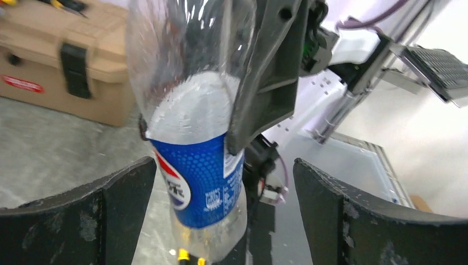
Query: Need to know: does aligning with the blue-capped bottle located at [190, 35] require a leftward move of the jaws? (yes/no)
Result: Yes.
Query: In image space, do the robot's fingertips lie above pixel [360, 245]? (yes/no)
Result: Yes.
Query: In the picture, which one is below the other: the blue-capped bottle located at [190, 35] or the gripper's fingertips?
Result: The gripper's fingertips.
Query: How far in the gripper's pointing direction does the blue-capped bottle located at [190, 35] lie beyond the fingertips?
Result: Approximately 0.4 in.
